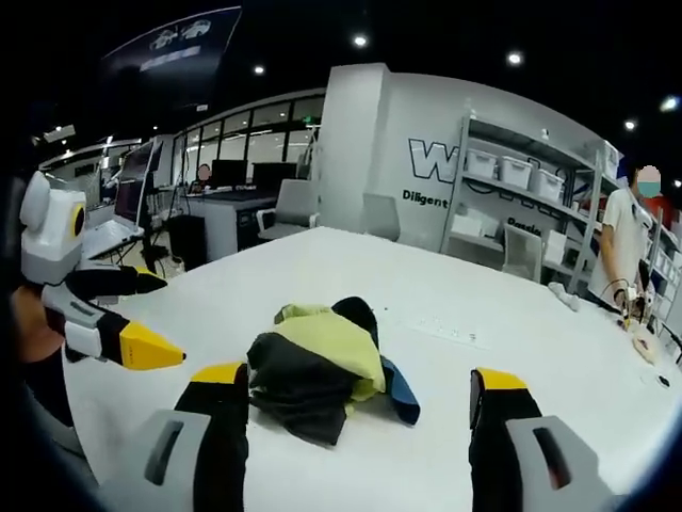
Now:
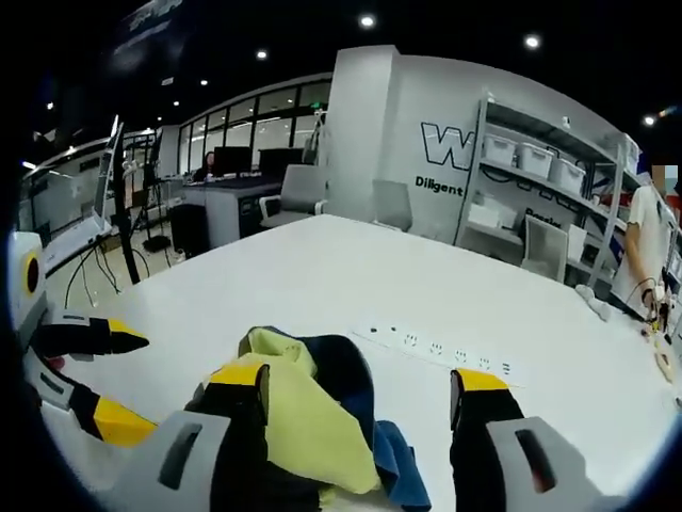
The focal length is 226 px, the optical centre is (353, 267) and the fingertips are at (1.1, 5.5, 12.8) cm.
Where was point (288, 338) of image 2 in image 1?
[316, 306]
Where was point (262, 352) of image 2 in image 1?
[298, 316]
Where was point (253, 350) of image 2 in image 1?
[286, 321]
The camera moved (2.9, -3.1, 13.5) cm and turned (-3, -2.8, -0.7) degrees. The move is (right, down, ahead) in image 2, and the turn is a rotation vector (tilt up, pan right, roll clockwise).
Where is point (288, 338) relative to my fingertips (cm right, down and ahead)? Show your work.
Same point in image 1: (316, 306)
Lens distortion: too large to triangulate
Depth: about 22.8 cm
Right of the camera: about -7.1 cm
Down from the camera: about 7.7 cm
From the fingertips = (right, down, depth) - fingertips = (-7.1, 7.7, 22.8) - (1.1, 5.5, 12.8) = (-8.2, 2.2, 10.0) cm
Would closing now pinch that exact spot? no
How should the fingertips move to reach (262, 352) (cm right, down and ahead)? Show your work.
Same point in image 1: (298, 316)
Lens distortion: too large to triangulate
Depth: about 24.4 cm
Right of the camera: about -11.1 cm
Down from the camera: about 10.4 cm
From the fingertips = (right, down, depth) - fingertips = (-11.1, 10.4, 24.4) - (1.1, 5.5, 12.8) = (-12.2, 4.9, 11.6) cm
Would closing now pinch that exact spot? no
